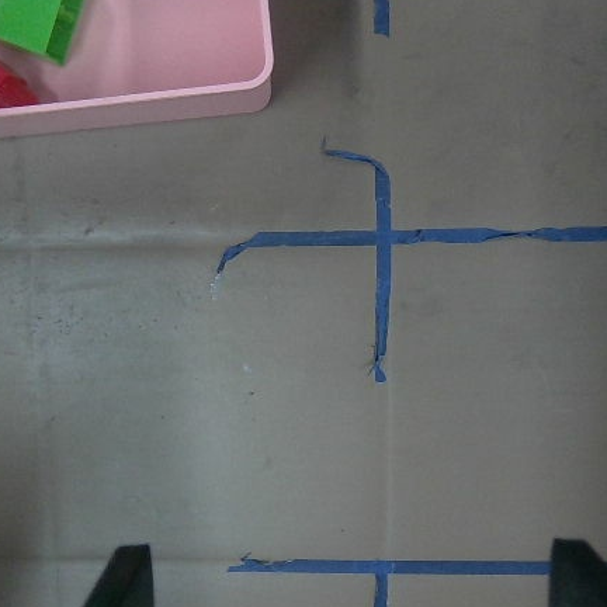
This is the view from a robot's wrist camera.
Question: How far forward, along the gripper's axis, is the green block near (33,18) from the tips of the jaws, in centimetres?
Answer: ~27.5 centimetres.

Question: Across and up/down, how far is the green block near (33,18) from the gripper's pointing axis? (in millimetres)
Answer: Left: 180 millimetres, up: 219 millimetres.

